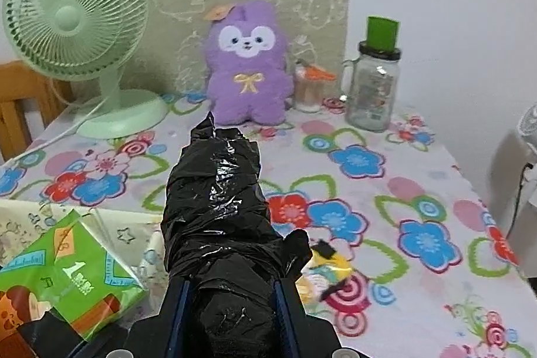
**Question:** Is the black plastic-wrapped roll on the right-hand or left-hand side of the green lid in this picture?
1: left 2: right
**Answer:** 1

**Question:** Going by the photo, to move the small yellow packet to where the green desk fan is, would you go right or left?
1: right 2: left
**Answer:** 2

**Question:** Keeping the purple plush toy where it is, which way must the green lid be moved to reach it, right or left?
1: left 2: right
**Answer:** 1

